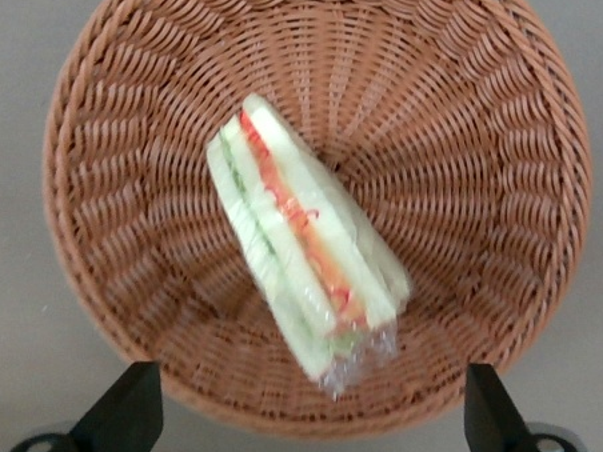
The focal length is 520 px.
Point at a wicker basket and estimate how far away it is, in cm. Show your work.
Pixel: (419, 75)
Edges: (103, 333), (529, 9)
Apparent span = sqrt((529 - 103)^2 + (333 - 9)^2) = 535 px
Physical span: about 28.8 cm
Distance = focal length * physical span / apparent span = 520 * 28.8 / 535 = 28.0 cm
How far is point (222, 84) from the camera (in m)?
0.30
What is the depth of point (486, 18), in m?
0.26
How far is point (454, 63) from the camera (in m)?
0.30
